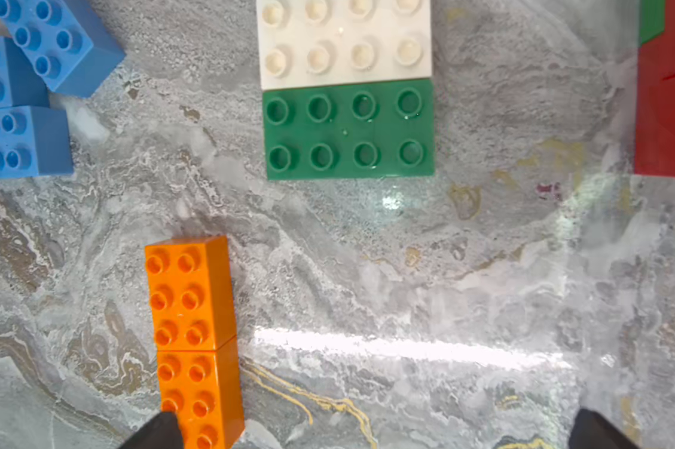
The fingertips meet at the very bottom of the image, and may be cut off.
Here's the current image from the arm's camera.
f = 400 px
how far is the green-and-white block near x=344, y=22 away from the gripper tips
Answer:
approximately 5 inches
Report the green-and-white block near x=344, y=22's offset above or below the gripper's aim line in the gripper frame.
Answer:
3 inches up
